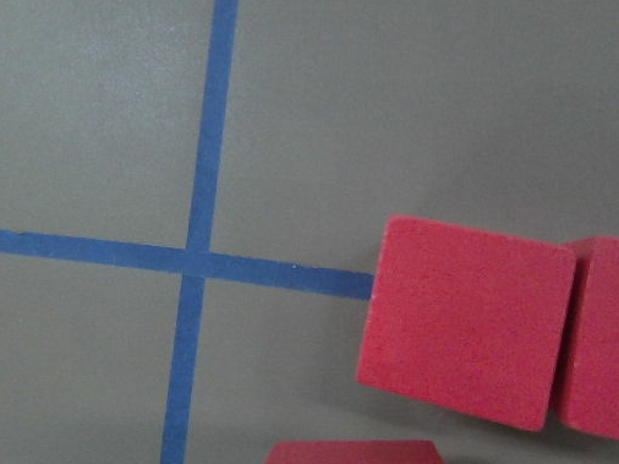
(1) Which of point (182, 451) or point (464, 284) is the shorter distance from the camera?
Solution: Of point (182, 451) and point (464, 284), the shallower in depth is point (464, 284).
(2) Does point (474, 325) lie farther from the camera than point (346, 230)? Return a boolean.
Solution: false
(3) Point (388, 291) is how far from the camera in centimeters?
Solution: Measured from the camera, point (388, 291) is 15.8 cm away.
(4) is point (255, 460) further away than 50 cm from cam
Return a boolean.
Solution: false
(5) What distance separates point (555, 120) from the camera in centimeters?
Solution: From where the picture was taken, point (555, 120) is about 19.7 cm away.
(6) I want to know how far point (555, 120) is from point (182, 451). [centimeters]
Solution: Taking depth into account, point (555, 120) and point (182, 451) are 18.6 cm apart.
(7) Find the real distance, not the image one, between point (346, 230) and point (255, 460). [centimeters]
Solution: The vector from point (346, 230) to point (255, 460) has a length of 9.5 cm.
